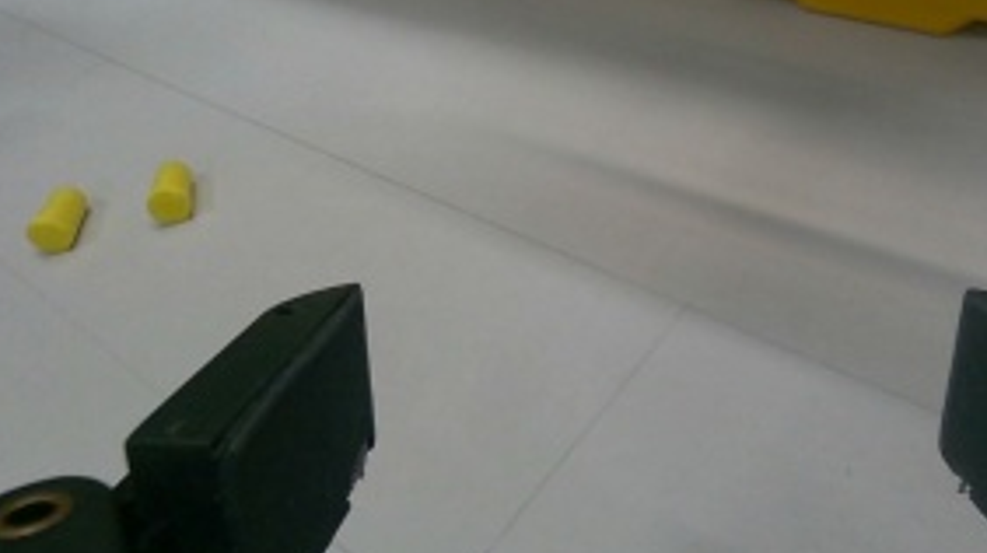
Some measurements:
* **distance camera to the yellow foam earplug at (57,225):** 24cm.
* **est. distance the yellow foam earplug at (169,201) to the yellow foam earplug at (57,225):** 4cm.
